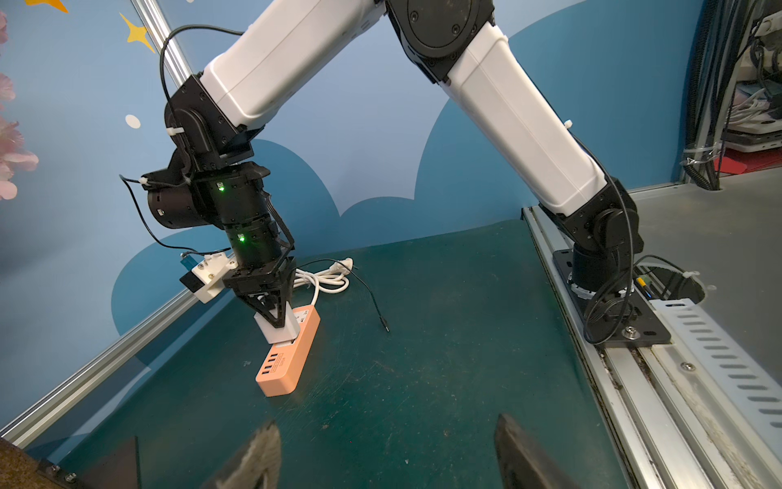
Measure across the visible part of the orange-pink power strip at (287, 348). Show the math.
True size ≈ 4.8 cm
Opposite edges: (277, 344), (306, 358)
Size in pixels = √((306 - 277)² + (358 - 344)²) = 32 px
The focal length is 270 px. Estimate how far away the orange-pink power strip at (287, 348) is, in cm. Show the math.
Depth = focal length · true size / size in pixels = 270 · 4.8 / 32 = 40.5 cm
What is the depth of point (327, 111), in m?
0.600
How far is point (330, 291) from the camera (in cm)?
55.3
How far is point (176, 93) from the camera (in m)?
0.256
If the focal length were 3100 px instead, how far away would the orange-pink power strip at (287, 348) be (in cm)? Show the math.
Depth = focal length · true size / size in pixels = 3100 · 4.8 / 32 = 465.0 cm
